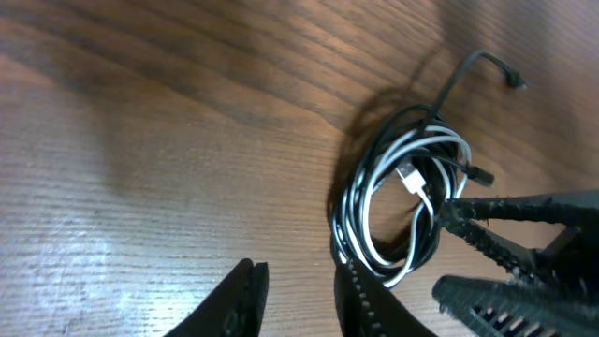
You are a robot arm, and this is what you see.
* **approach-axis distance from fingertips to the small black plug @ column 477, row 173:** 13.7 centimetres
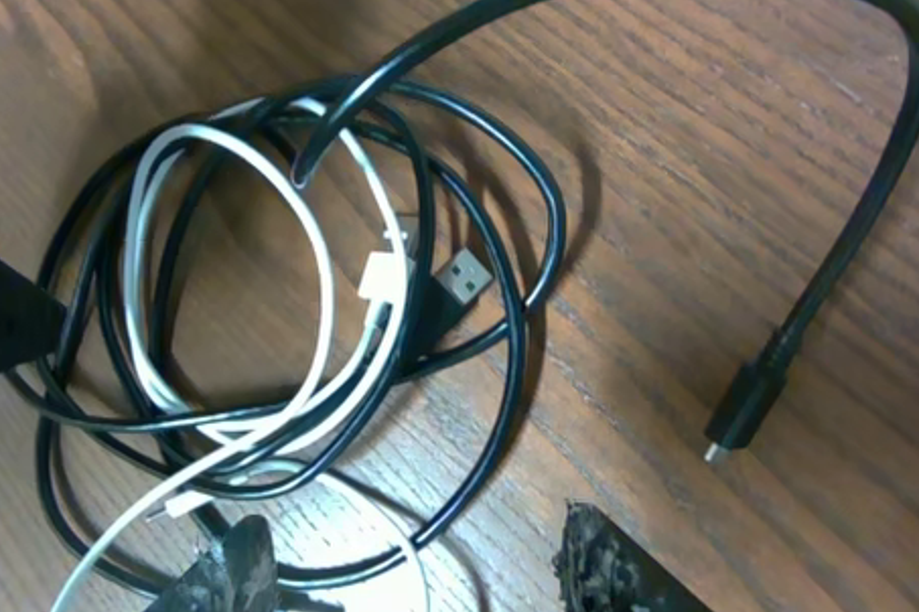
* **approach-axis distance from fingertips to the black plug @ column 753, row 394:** 7.3 centimetres
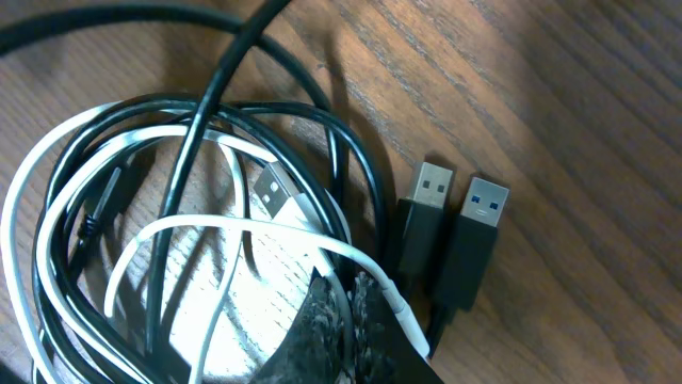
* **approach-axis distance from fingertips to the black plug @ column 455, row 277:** 1.3 centimetres
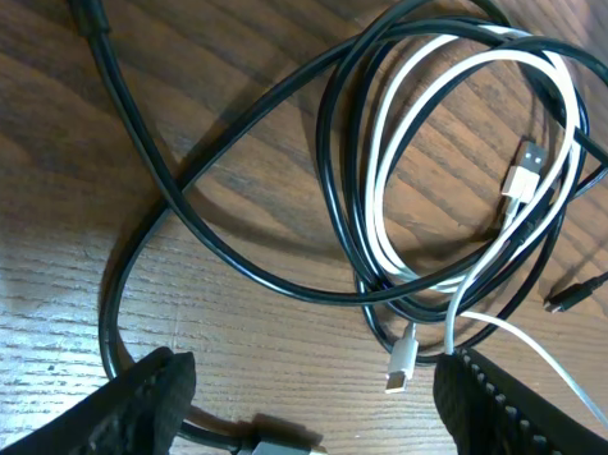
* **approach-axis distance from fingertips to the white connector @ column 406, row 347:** 6.1 centimetres
